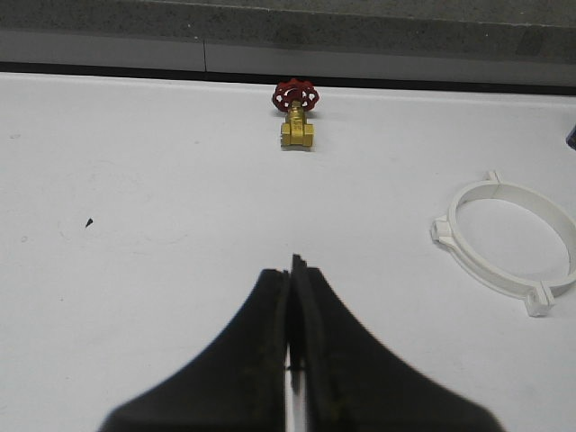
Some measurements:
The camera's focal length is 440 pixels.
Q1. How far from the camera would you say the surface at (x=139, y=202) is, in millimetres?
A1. ~410 millimetres

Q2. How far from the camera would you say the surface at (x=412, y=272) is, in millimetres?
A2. ~380 millimetres

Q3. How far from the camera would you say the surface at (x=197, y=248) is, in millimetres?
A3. ~380 millimetres

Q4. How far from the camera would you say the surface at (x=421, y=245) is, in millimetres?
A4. ~401 millimetres

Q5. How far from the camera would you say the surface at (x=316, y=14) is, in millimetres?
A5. ~486 millimetres

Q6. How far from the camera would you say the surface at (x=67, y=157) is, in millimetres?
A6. ~441 millimetres

